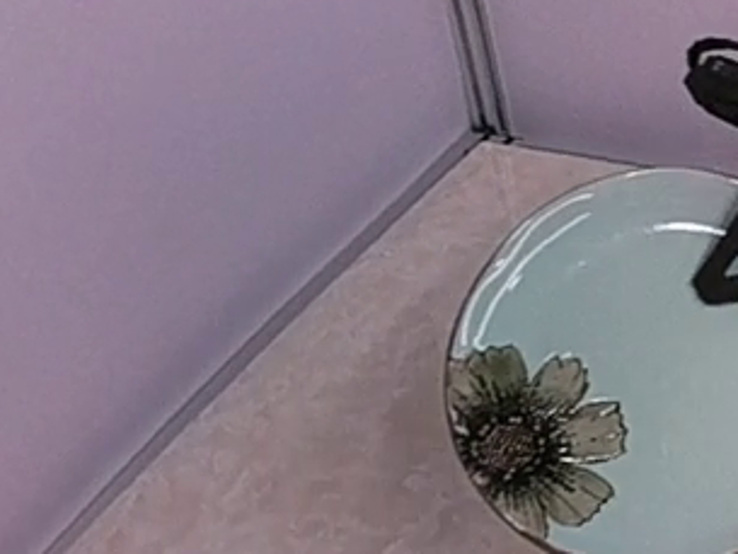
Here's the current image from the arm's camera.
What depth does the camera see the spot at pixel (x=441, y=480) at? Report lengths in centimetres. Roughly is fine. Close to 55cm.
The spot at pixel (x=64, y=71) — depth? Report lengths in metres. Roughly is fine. Approximately 0.56m.
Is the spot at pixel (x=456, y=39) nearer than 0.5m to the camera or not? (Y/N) N
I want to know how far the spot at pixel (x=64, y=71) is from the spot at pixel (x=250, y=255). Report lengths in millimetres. I'd say 240mm.
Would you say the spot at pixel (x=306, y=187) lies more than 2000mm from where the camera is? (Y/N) N
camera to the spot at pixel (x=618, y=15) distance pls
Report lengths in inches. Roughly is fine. The spot at pixel (x=618, y=15) sits about 30in away.
